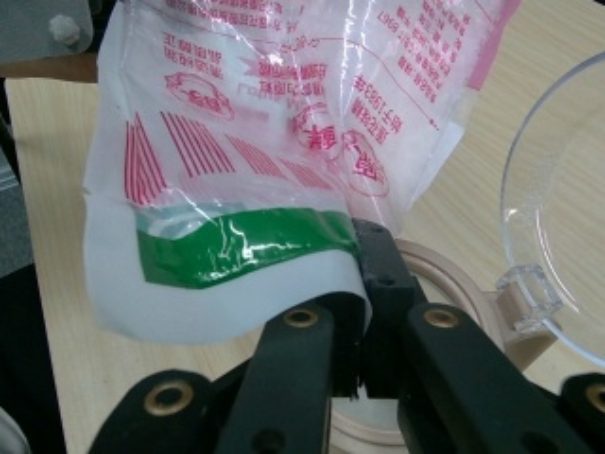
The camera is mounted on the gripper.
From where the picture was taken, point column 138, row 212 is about 8.5 cm away.
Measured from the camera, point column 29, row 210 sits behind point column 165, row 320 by 22.8 cm.
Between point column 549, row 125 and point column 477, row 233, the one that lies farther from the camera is point column 477, row 233.
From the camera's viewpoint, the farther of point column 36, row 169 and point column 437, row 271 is point column 36, row 169.
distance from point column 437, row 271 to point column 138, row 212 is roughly 11.1 cm
